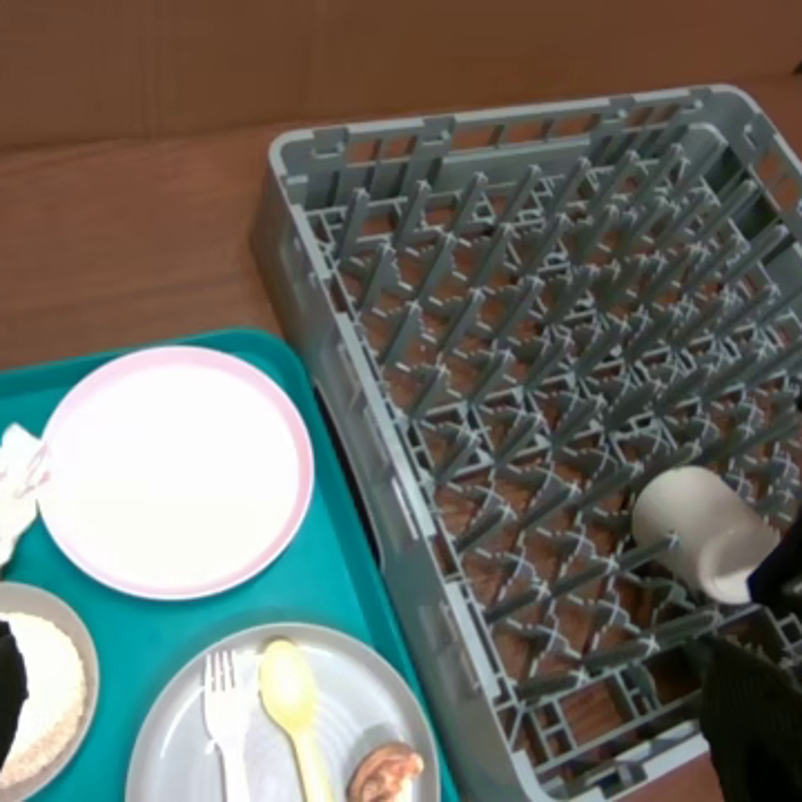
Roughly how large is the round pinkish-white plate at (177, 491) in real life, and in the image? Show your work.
Real span ≈ 17.9 cm
Edge pixels: (50, 472), (313, 472)
Apparent span = 313 − 50 = 263 px
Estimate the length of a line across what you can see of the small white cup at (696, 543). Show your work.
Real span ≈ 7.0 cm
Edge pixels: (672, 573), (738, 494)
Apparent span = √((738 − 672)² + (573 − 494)²) = 103 px
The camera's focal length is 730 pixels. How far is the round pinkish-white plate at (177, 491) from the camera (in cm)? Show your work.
Depth = focal length × real span / apparent span = 730 × 17.9 / 263 = 49.7 cm
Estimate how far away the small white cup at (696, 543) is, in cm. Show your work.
Depth = focal length × real span / apparent span = 730 × 7.0 / 103 = 49.6 cm
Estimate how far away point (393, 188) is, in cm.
63.8
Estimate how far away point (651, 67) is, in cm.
80.7
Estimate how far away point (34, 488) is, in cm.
46.9
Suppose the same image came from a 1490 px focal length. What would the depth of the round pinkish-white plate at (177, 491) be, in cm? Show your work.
Depth = focal length × real span / apparent span = 1490 × 17.9 / 263 = 101.4 cm
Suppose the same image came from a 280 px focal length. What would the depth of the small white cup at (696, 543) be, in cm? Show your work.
Depth = focal length × real span / apparent span = 280 × 7.0 / 103 = 19.0 cm
